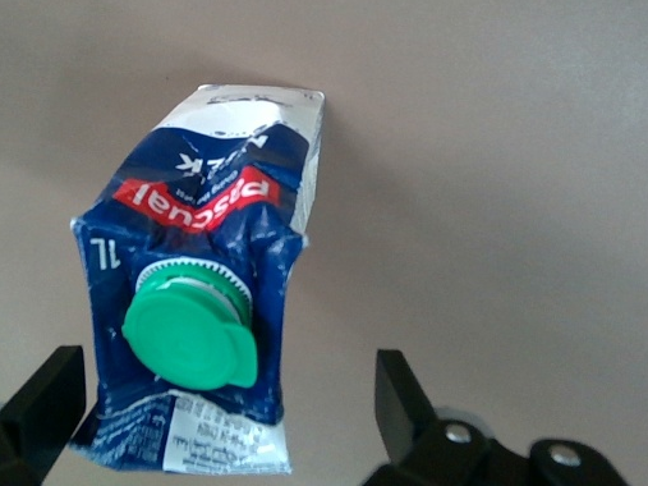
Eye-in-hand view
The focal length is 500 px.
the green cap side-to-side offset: Left by 1 cm.
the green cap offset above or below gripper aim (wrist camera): Up by 3 cm.
